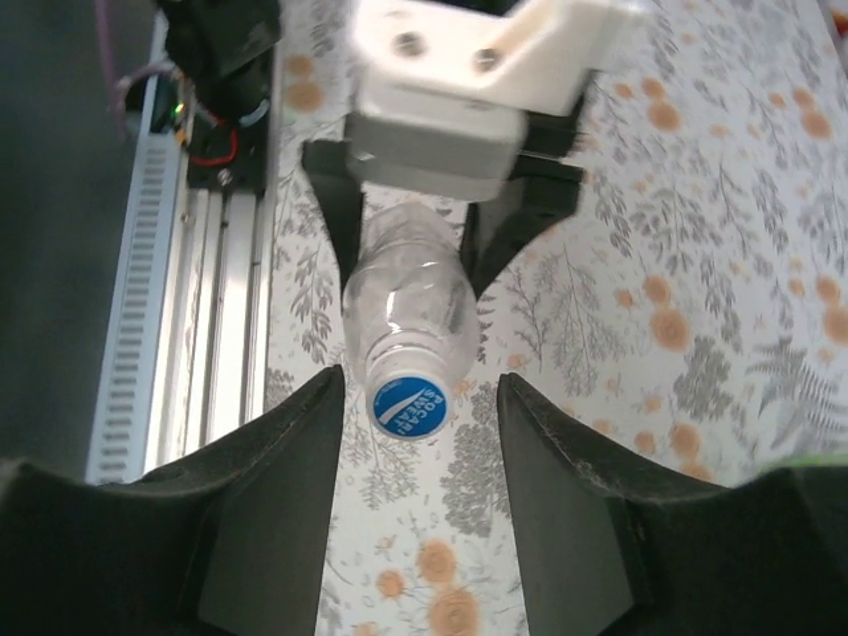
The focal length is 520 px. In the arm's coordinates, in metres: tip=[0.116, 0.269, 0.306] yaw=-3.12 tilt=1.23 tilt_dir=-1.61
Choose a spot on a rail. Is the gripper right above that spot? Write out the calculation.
Rail: pixel (172, 331)
Where the gripper would land: (409, 397)
Gap right in the image ≈ -0.164 m
Gap up in the image ≈ 0.106 m
Image right, in the arm's axes = (cos(yaw), sin(yaw)) = (cos(-3.12), sin(-3.12)) = (-1.000, -0.022)
Image up, in the arm's axes = (-sin(yaw), cos(yaw)) = (0.022, -1.000)
Move = gap right × image right + gap up × image up = -0.164 × (-1.000, -0.022) + 0.106 × (0.022, -1.000) = (0.166, -0.102) m
Goal = tip + move = (0.116, 0.269) + (0.166, -0.102) = (0.282, 0.167) m
Length of the move = √(0.166² + (-0.102)²) = 0.195 m
Lined up (within 0.02 m)? 0.195 ≥ 0.02, so no
